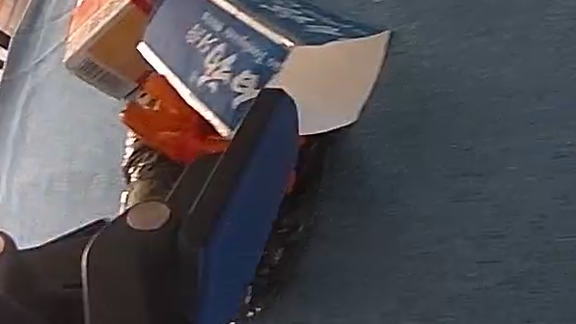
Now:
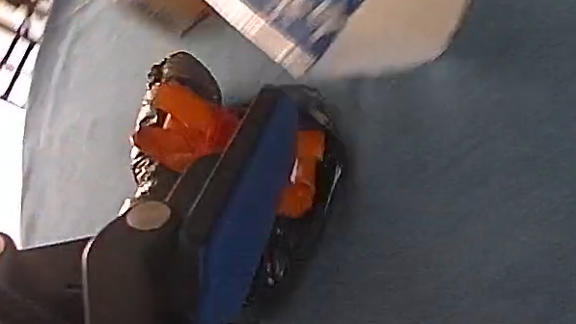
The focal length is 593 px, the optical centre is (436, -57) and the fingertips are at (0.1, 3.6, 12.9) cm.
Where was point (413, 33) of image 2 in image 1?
[332, 98]
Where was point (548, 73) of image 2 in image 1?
[464, 132]
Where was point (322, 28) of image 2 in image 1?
[242, 97]
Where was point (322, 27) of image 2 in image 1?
[243, 93]
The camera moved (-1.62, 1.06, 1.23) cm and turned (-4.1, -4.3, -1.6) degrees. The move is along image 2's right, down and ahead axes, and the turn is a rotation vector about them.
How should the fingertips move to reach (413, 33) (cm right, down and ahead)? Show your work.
In image 1: (332, 98)
Lens distortion: too large to triangulate
Estimated depth ~ 22.8 cm
Right of the camera = (x - centre x) * depth / focal length = (413 - 436) * 22.8 / 593 = -0.9 cm
Down from the camera = (y - centre y) * depth / focal length = (33 - (-57)) * 22.8 / 593 = 3.5 cm
From the fingertips = (right, down, depth) - fingertips = (-0.9, 3.5, 22.8) - (0.1, 3.6, 12.9) = (-1.0, -0.1, 9.9) cm
Between the fingers? no
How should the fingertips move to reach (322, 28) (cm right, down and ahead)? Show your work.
In image 1: (242, 97)
Lens distortion: too large to triangulate
Estimated depth ~ 18.9 cm
Right of the camera = (x - centre x) * depth / focal length = (322 - 436) * 18.9 / 593 = -3.6 cm
Down from the camera = (y - centre y) * depth / focal length = (28 - (-57)) * 18.9 / 593 = 2.7 cm
From the fingertips = (right, down, depth) - fingertips = (-3.6, 2.7, 18.9) - (0.1, 3.6, 12.9) = (-3.7, -0.9, 6.0) cm
Between the fingers? no
